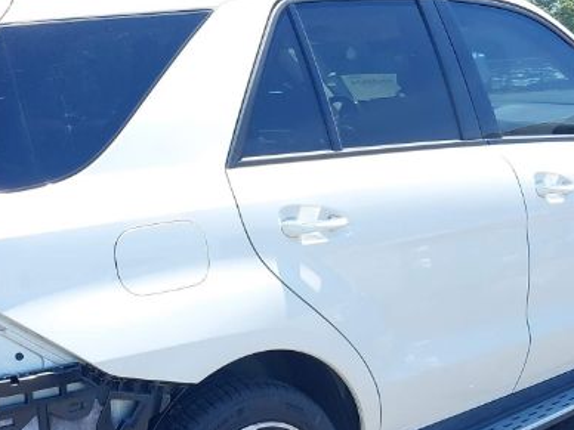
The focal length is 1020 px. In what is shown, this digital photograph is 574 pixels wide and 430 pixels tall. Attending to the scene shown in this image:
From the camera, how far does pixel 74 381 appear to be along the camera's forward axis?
2.48 meters

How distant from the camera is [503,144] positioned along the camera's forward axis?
3.88m

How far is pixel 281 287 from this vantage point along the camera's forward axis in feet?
9.61

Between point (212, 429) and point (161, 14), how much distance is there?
1.21m

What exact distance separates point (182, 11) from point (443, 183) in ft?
3.53

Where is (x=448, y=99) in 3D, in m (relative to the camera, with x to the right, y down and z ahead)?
(0.58, -0.41, 3.77)

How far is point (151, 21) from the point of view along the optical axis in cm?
296

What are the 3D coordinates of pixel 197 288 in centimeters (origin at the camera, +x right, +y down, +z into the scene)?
(-24, 20, 272)

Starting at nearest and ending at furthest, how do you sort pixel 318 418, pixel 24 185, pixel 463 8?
pixel 24 185
pixel 318 418
pixel 463 8

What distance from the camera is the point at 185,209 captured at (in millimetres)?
2762

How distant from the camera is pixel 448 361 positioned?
3518mm

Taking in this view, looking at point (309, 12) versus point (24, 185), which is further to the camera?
point (309, 12)

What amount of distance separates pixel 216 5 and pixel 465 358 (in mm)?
1483

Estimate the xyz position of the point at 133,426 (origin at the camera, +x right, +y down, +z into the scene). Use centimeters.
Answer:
(-40, 55, 260)

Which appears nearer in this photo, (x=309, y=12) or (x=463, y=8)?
(x=309, y=12)

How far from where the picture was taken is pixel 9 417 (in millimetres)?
2360

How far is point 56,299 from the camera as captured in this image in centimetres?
246

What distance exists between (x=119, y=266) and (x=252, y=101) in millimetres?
757

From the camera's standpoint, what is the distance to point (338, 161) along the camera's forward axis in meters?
3.24

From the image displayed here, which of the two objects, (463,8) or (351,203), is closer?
(351,203)

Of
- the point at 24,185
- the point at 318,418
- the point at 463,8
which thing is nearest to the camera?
the point at 24,185

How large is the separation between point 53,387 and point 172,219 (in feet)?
1.85

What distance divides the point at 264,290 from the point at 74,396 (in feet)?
2.17
